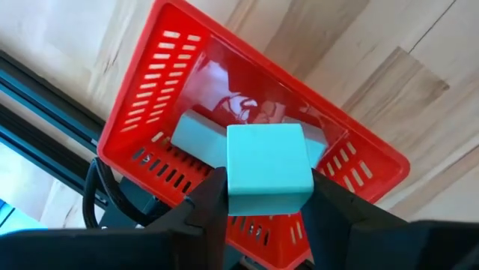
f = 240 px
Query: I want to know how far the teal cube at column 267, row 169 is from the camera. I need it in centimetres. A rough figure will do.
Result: I'd estimate 9 centimetres.
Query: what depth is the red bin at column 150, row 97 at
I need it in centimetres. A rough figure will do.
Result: The depth is 16 centimetres.
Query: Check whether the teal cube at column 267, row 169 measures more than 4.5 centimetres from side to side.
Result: No.
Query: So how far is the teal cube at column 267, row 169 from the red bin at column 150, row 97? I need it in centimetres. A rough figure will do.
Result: My estimate is 11 centimetres.
